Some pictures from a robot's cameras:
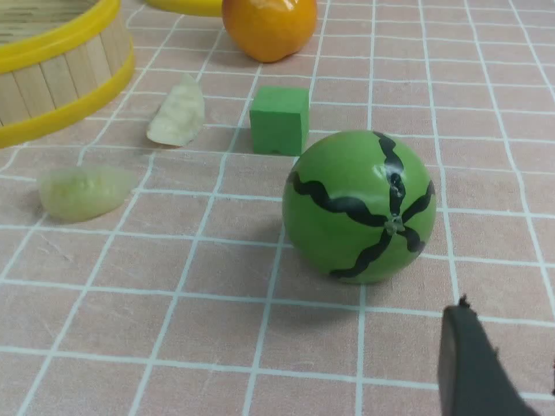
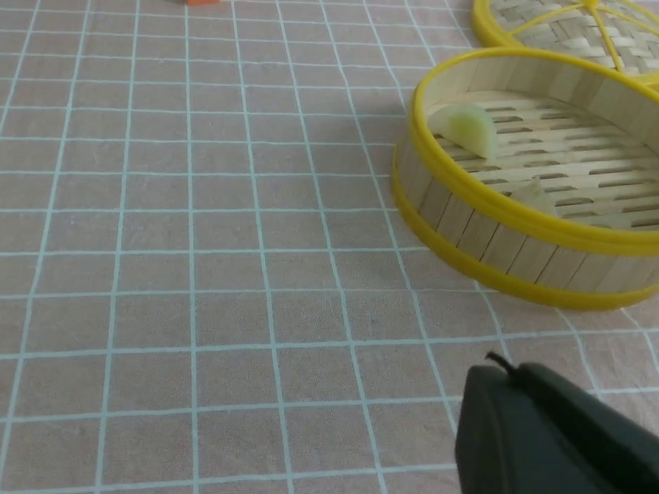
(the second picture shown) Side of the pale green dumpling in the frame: right.
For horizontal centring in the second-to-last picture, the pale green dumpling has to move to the right.
